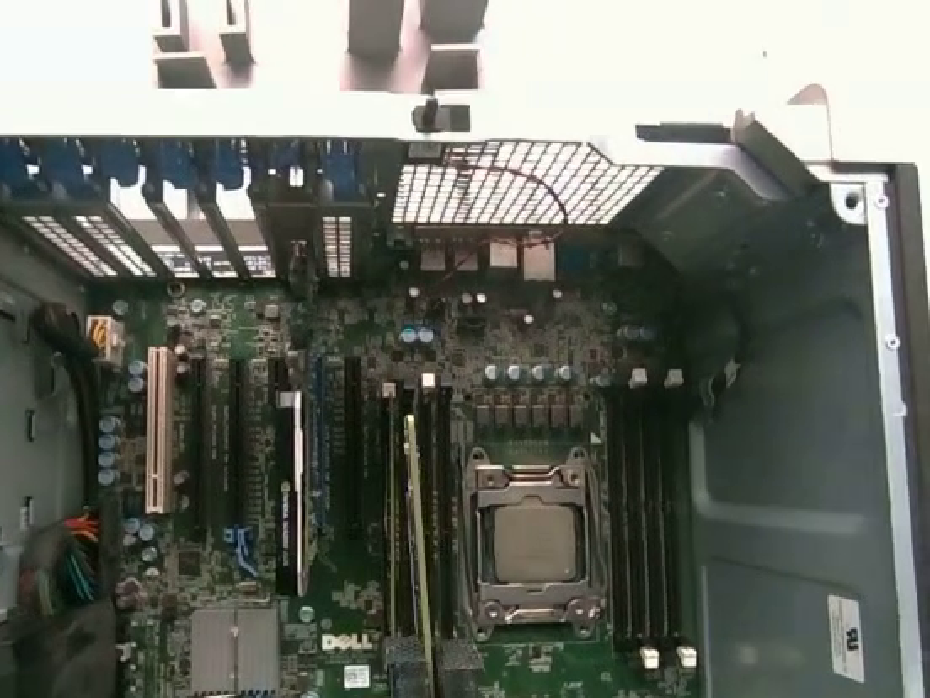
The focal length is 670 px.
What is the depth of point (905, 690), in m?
0.220
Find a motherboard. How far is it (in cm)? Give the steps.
Location: (277, 614)
Endpoints: (124, 530), (685, 492)
Span in the image = √((685 - 124)² + (530 - 492)²) = 562 px
Real span ≈ 30.3 cm
Distance from the camera = focal length × real span / span in the image = 670 × 30.3 / 562 = 36.1 cm
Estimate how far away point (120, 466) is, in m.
0.351
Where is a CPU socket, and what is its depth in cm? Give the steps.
Location: (534, 563)
Endpoints: (532, 466), (534, 623)
Span in the image = √((534 - 532)² + (623 - 466)²) = 157 px
Real span ≈ 8.3 cm
Distance from the camera = focal length × real span / span in the image = 670 × 8.3 / 157 = 35.4 cm
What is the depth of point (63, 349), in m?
0.308
